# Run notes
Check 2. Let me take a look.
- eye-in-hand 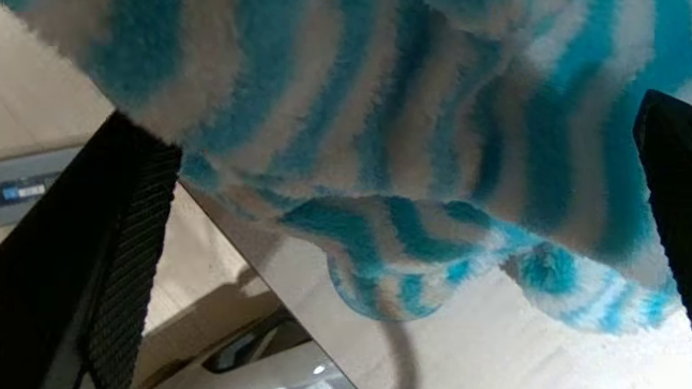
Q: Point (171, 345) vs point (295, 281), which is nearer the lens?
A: Point (295, 281)
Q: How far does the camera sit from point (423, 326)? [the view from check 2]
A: 25.6 cm
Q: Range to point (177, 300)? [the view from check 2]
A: 101.0 cm
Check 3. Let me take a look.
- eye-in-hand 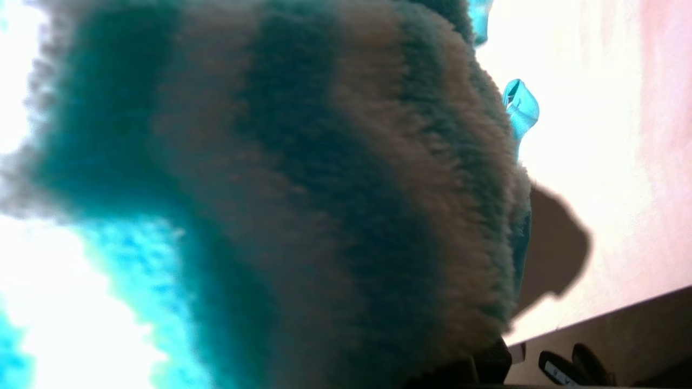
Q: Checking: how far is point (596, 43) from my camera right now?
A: 13.8 cm
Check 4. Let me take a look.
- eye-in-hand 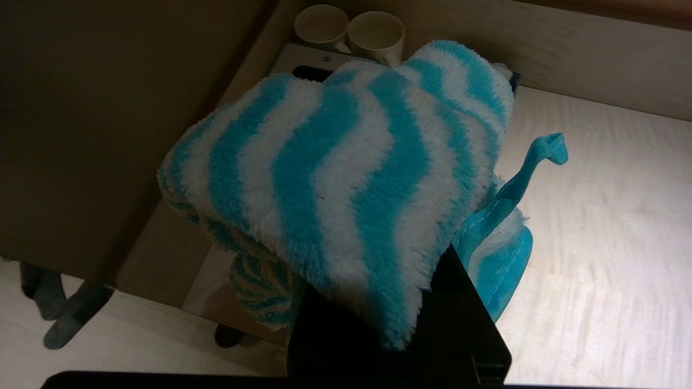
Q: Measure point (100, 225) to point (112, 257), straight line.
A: 4.0 cm
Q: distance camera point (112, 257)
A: 35.4 cm
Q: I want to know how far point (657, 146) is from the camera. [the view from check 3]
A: 15.5 cm
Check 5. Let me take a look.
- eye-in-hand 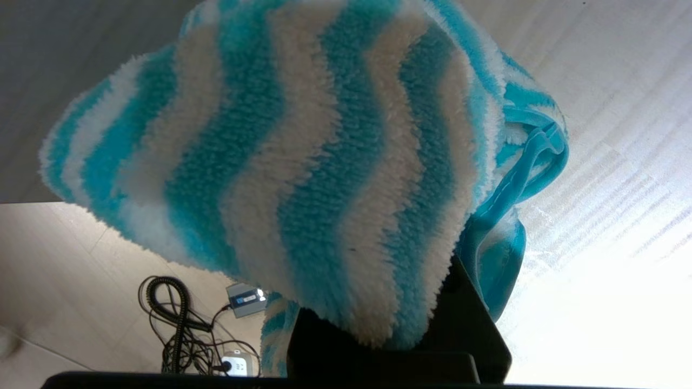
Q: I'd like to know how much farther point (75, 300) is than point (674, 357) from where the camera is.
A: 99.3 cm
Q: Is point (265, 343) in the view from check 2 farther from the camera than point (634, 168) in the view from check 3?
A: Yes
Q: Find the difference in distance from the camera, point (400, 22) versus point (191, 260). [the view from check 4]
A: 10.5 cm
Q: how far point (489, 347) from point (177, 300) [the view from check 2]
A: 81.2 cm
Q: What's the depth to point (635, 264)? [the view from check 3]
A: 17.8 cm
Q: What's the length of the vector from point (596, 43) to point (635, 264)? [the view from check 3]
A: 11.3 cm
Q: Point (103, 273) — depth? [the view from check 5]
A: 113.1 cm
